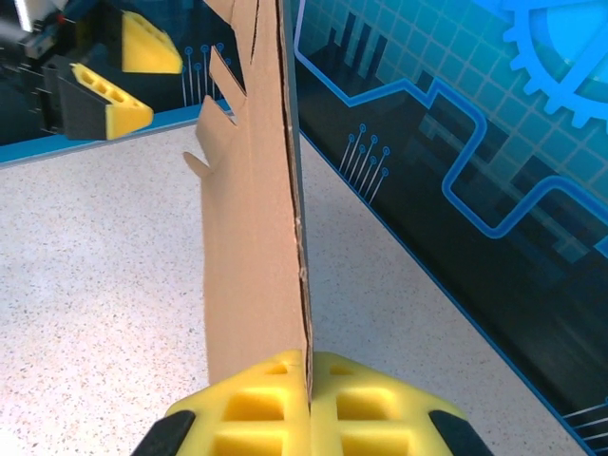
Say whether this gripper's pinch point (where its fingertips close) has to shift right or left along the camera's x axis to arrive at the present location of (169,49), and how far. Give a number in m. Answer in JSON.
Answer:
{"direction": "left", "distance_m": 0.134}

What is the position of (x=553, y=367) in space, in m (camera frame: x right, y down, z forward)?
(0.388, 0.212, 0.575)

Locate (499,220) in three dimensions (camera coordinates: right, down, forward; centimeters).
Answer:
(29.8, -1.7, 56.9)

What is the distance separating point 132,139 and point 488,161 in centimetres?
69.2

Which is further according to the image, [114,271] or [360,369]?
[114,271]

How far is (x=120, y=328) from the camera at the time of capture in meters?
0.545

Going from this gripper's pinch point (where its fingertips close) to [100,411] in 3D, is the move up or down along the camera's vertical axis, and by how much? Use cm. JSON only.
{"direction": "down", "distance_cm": 19.8}

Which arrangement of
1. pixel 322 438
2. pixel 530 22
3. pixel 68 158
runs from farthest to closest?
pixel 68 158, pixel 530 22, pixel 322 438

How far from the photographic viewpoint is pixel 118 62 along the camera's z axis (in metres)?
0.369

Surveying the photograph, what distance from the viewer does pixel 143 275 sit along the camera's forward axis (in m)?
0.604

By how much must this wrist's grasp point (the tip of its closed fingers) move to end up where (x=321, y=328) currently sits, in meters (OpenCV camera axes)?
(0.025, 0.121, 0.509)

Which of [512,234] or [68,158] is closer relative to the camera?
[512,234]

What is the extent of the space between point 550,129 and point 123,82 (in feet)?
2.561

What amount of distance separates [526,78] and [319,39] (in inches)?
17.09

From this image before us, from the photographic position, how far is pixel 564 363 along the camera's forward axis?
55.6 cm

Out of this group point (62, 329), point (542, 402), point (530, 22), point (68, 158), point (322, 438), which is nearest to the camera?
point (322, 438)

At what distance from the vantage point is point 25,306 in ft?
1.771

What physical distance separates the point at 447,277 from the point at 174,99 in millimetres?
720

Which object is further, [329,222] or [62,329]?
[329,222]

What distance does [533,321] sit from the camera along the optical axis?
1.896ft

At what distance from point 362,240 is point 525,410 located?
15.10 inches

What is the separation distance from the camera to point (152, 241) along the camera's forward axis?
25.38 inches

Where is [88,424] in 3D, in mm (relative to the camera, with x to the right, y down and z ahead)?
(-274, 244, 466)

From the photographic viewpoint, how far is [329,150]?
2.830 feet

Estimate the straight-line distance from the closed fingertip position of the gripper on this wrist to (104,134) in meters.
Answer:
0.287

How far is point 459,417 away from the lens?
0.061 metres

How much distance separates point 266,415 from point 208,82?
933 mm
